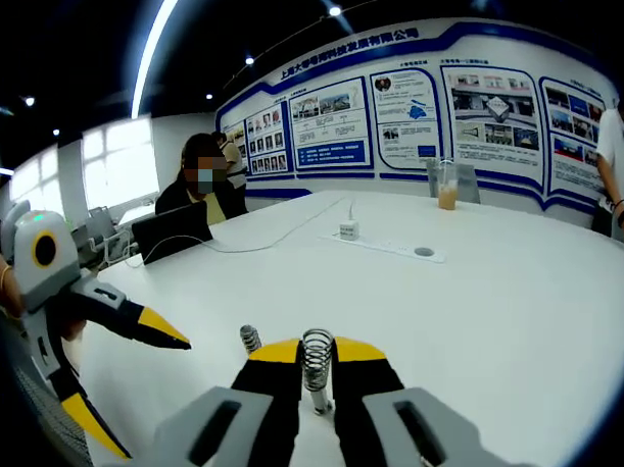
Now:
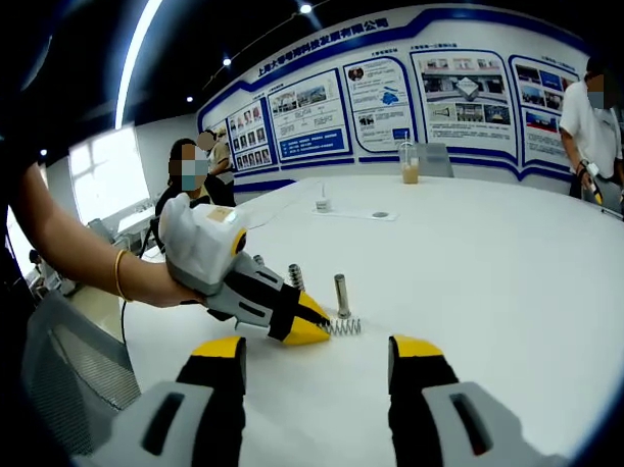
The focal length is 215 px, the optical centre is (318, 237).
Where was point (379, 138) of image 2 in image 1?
[403, 154]
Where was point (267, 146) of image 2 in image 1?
[284, 152]
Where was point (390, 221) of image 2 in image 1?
[438, 263]
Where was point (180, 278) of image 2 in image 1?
moved
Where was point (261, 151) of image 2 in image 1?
[278, 157]
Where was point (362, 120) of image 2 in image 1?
[386, 134]
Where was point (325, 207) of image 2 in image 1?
[352, 233]
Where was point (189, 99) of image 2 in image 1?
[208, 96]
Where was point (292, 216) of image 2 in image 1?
[308, 240]
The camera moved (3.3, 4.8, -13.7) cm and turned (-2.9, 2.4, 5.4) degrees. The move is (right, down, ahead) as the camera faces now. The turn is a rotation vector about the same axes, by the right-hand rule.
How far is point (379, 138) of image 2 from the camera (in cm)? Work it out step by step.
In image 1: (403, 154)
Lens distortion: too large to triangulate
Depth ≈ 203.5 cm
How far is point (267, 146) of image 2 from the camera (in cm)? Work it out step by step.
In image 1: (284, 152)
Lens distortion: too large to triangulate
Depth ≈ 300.1 cm
